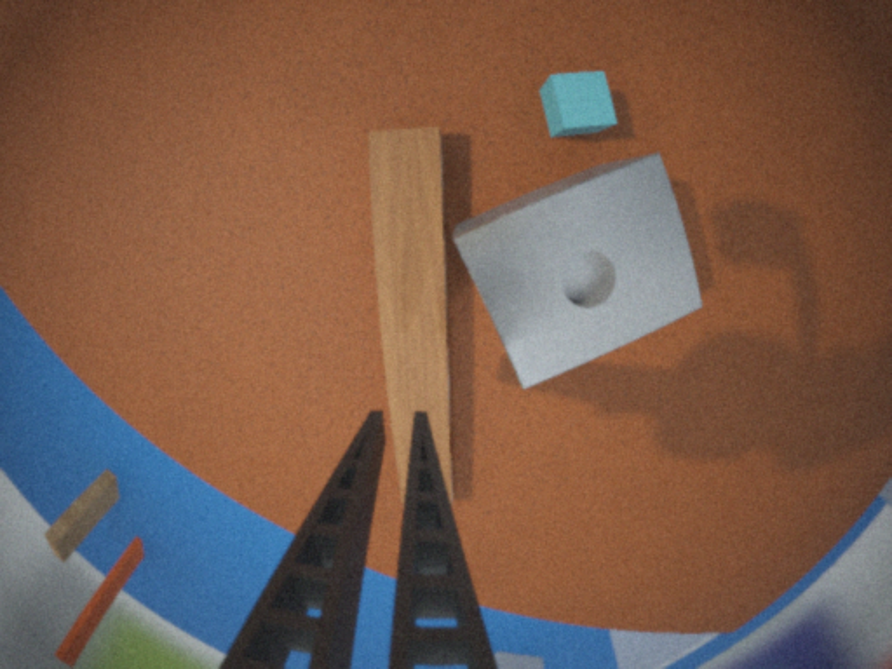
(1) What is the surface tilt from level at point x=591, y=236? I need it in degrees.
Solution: 0°
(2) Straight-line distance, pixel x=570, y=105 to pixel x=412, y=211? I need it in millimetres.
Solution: 66 mm
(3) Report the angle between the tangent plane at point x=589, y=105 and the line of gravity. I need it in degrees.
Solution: 90°
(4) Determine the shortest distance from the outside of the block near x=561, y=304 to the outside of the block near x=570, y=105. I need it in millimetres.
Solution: 13 mm
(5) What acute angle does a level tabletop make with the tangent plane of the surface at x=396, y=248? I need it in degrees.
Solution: 0°
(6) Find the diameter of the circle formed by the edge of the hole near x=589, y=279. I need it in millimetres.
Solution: 15 mm
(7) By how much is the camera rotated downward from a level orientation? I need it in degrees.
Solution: 69°
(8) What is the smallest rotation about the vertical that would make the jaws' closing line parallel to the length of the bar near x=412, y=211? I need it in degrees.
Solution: 88°
